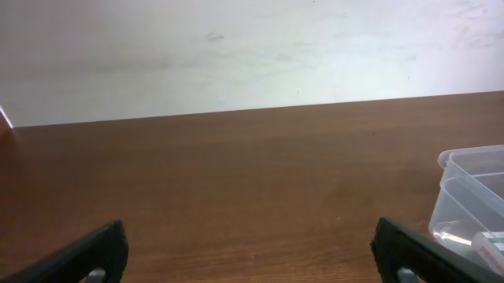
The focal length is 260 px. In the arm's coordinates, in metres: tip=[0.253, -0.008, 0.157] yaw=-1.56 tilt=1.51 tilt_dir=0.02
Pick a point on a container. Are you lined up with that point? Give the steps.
Container: at (468, 215)
Spot straight below the gripper: below the picture
Gap right in the picture ≈ 0.203 m
Gap up in the picture ≈ 0.114 m
Picture right, in the arm's axes = (cos(yaw), sin(yaw)) = (cos(-1.56), sin(-1.56)) = (0.011, -1.000)
Picture up, in the arm's axes = (-sin(yaw), cos(yaw)) = (1.000, 0.011)
Move = gap right × picture right + gap up × picture up = 0.203 × (0.011, -1.000) + 0.114 × (1.000, 0.011) = (0.116, -0.202) m
Target = tip + move = (0.253, -0.008) + (0.116, -0.202) = (0.369, -0.210) m
Length of the move = √(0.116² + (-0.202)²) = 0.233 m
Lined up (within 0.02 m)? 0.233 ≥ 0.02, so no
